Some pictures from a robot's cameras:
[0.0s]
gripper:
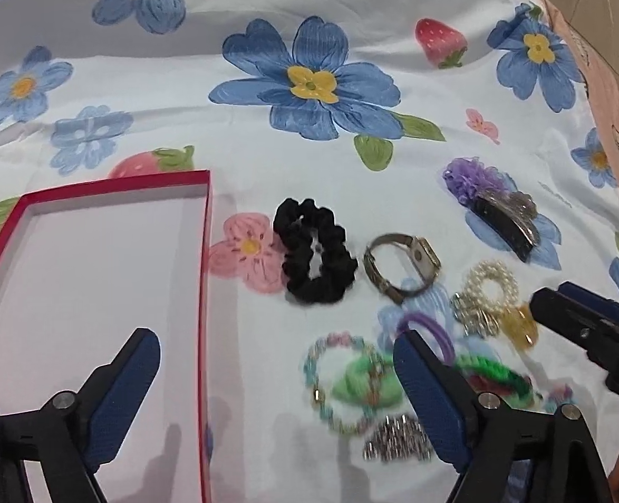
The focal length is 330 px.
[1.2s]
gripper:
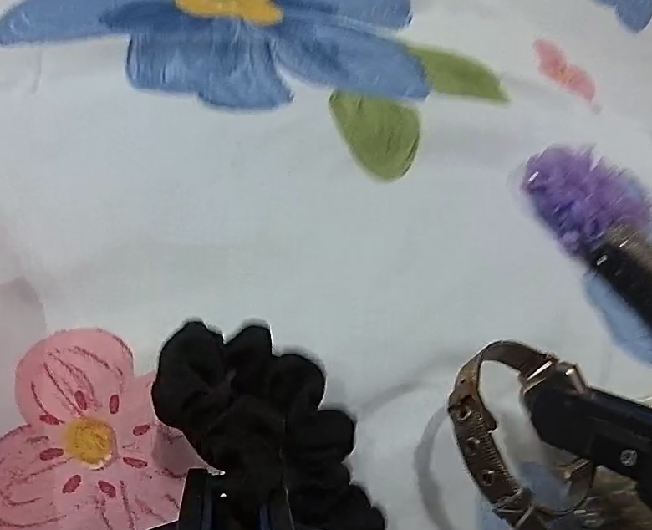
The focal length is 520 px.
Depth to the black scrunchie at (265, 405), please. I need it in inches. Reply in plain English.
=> Seen from the camera, the black scrunchie at (265, 405) lies at a depth of 4.9 inches.
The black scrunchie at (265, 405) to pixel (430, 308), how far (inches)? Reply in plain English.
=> As the crow flies, the black scrunchie at (265, 405) to pixel (430, 308) is 3.5 inches.
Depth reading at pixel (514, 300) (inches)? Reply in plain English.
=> The camera's distance to pixel (514, 300) comes out to 8.3 inches.
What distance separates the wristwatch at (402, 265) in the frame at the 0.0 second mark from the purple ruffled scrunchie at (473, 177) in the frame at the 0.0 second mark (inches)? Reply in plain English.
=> Measured point to point, the wristwatch at (402, 265) in the frame at the 0.0 second mark and the purple ruffled scrunchie at (473, 177) in the frame at the 0.0 second mark are 6.6 inches apart.
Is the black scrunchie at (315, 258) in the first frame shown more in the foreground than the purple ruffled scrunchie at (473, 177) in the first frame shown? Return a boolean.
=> True
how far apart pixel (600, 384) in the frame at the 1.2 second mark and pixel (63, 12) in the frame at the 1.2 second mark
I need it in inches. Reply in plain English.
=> Taking depth into account, pixel (600, 384) in the frame at the 1.2 second mark and pixel (63, 12) in the frame at the 1.2 second mark are 13.1 inches apart.
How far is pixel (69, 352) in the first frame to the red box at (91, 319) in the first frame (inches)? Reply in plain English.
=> Measured in 3D, the distance from pixel (69, 352) in the first frame to the red box at (91, 319) in the first frame is 1.2 inches.
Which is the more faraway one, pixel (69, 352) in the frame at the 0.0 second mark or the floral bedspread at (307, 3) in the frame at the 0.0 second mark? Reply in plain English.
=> From the camera's viewpoint, the farther of pixel (69, 352) in the frame at the 0.0 second mark and the floral bedspread at (307, 3) in the frame at the 0.0 second mark is the floral bedspread at (307, 3) in the frame at the 0.0 second mark.
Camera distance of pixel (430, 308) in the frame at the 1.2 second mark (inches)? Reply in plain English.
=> In camera coordinates, pixel (430, 308) in the frame at the 1.2 second mark has a depth of 7.6 inches.
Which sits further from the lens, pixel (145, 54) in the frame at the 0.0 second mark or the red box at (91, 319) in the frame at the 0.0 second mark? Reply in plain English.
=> When the red box at (91, 319) in the frame at the 0.0 second mark and pixel (145, 54) in the frame at the 0.0 second mark are compared by camera distance, the farther is pixel (145, 54) in the frame at the 0.0 second mark.
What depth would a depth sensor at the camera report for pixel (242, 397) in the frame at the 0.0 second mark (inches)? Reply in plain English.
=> The camera sees pixel (242, 397) in the frame at the 0.0 second mark at a depth of 7.0 inches.
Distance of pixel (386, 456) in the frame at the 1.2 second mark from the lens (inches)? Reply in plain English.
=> Pixel (386, 456) in the frame at the 1.2 second mark has a depth from the camera of 6.0 inches.
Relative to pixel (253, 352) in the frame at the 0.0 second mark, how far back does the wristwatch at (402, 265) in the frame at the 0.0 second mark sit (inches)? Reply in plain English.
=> With pixel (253, 352) in the frame at the 0.0 second mark set to zero depth, the wristwatch at (402, 265) in the frame at the 0.0 second mark sits at 2.5 inches.
